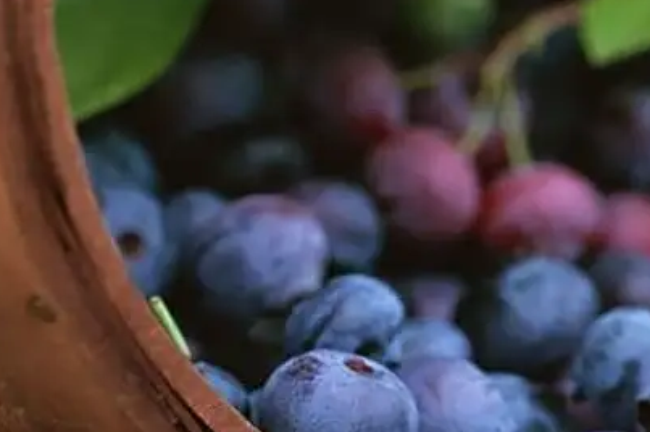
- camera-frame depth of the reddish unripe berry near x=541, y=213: 37cm
